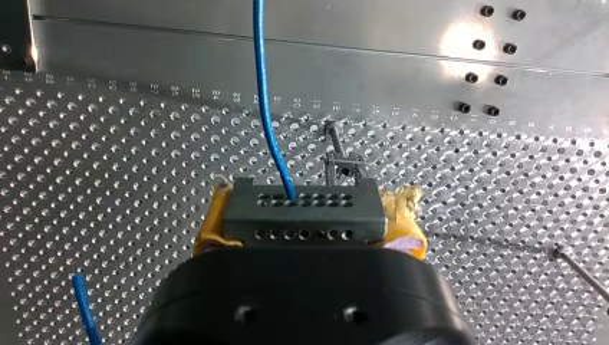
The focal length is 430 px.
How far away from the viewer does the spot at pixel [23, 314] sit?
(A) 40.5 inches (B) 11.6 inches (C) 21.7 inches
(C)
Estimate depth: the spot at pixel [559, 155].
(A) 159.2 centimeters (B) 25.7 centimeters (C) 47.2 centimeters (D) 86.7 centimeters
(C)
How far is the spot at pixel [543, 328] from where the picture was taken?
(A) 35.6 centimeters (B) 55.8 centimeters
(B)
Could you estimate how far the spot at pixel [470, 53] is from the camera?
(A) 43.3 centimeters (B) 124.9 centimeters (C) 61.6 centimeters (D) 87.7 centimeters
(A)
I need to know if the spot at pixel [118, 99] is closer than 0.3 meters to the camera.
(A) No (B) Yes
(A)
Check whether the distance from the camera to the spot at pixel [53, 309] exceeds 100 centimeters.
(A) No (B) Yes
(A)
